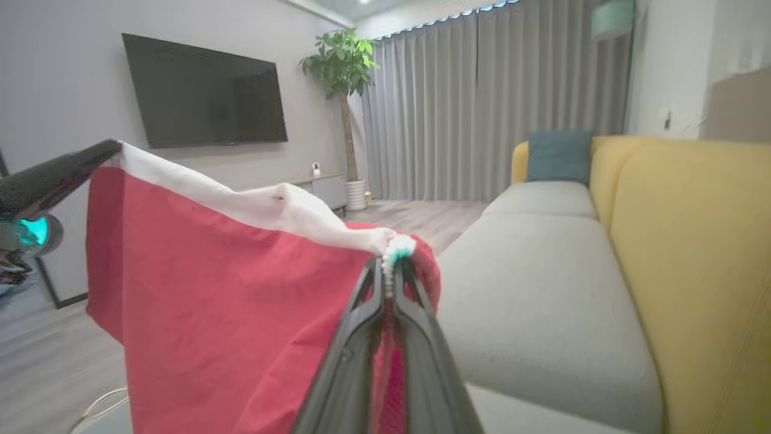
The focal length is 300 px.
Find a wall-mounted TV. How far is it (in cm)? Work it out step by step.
Location: (204, 90)
Edges: (202, 48), (207, 146)
Size in pixels = √((207 - 202)² + (146 - 48)²) = 98 px
True size ≈ 73.9 cm
Distance from the camera = focal length · true size / size in pixels = 300 · 73.9 / 98 = 226.2 cm
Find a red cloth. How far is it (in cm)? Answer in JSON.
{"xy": [229, 313], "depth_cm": 17.8}
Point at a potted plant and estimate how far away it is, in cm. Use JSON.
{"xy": [340, 60], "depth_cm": 311.2}
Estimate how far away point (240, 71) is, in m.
2.478
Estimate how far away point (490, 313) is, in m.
0.652
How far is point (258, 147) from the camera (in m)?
2.776
